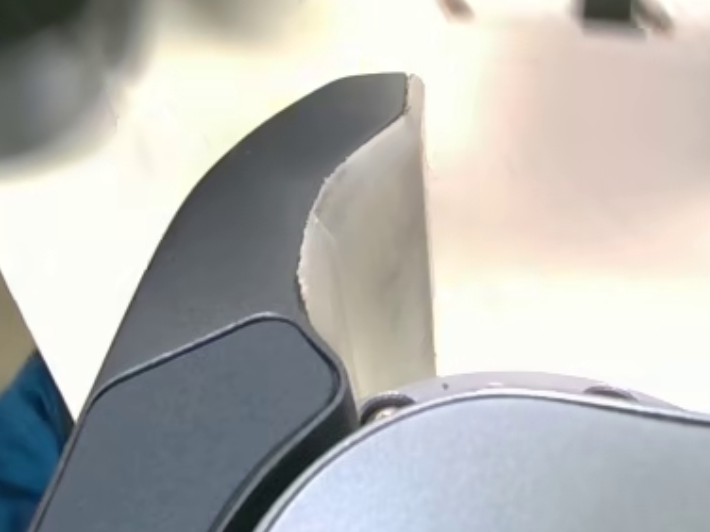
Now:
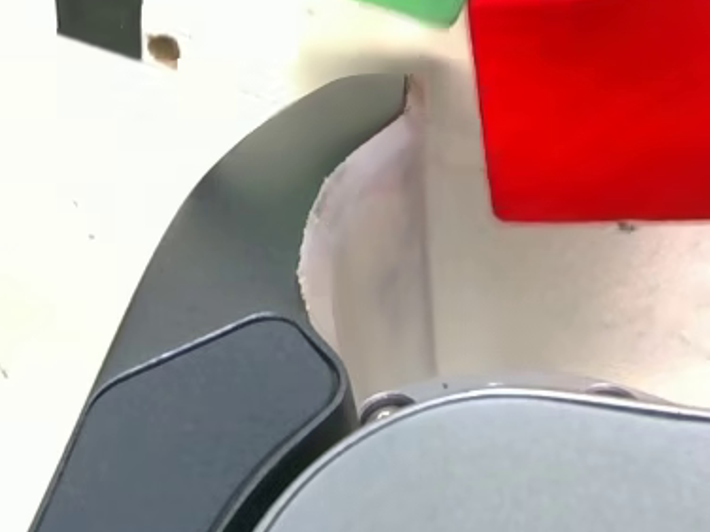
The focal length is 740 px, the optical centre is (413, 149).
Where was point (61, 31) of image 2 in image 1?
[577, 22]
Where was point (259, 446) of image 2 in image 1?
on the gripper
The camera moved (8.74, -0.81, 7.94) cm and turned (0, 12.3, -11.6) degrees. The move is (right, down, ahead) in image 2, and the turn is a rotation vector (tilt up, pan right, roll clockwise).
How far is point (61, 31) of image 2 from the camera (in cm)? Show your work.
Same point in image 1: (577, 22)
Lens distortion: small
Corrected for the turn = (577, 22) rotated by (0, -12.3, 11.6) degrees = (438, 44)
Parallax in x = 438 - 61 = 377 px
Pixels from centre = 438 - 413 = 25 px
Depth = (focal length × move right - pixels from centre × move ahead) / parallax = (740 × 8.74 - 25 × 7.94) / 377 = (6467.6 - 198.5) / 377 = 6269.1 / 377 = 16.6 cm
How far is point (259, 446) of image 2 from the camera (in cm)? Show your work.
Same point in image 1: it moves with the camera, so can't triangulate
Depth by eye ≈ 6.4 cm
